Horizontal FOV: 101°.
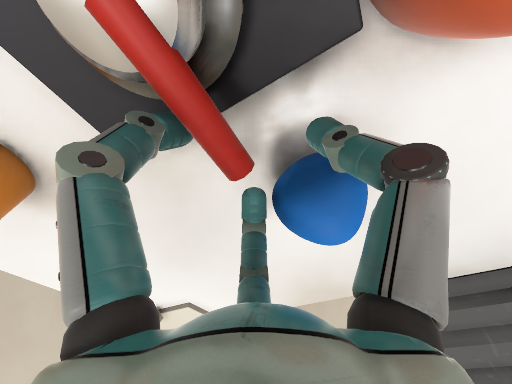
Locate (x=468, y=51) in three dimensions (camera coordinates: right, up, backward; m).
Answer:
(0.129, 0.085, -0.127)

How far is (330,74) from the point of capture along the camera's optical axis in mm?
136

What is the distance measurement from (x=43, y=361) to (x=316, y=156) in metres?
1.561

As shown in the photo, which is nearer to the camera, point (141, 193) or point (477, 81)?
point (477, 81)

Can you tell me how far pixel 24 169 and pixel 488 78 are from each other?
1.173 feet

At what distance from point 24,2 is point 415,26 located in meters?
0.174

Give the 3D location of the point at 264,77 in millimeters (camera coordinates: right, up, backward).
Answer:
(4, 58, -106)

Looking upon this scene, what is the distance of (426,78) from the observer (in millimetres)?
137

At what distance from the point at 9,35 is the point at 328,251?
1.031 feet

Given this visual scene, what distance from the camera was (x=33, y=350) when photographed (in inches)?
38.02

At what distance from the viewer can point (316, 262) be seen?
0.974 ft

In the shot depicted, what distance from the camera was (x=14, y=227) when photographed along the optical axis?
9.71 inches

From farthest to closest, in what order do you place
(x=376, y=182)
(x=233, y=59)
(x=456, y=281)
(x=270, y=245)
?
(x=456, y=281) → (x=270, y=245) → (x=233, y=59) → (x=376, y=182)

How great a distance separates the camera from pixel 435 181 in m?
0.061

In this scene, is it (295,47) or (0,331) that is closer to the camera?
(295,47)

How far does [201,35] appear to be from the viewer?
3.20 inches

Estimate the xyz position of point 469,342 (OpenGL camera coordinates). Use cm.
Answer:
(29.6, -20.9, -29.1)

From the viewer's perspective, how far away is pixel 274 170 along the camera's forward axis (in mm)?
188

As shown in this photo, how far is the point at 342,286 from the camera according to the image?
0.349m

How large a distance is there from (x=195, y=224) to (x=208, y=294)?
0.652 ft

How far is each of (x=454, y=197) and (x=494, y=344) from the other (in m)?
0.239

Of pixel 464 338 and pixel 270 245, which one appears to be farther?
pixel 464 338

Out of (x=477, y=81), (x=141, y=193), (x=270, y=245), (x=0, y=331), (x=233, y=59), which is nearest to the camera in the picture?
(x=233, y=59)
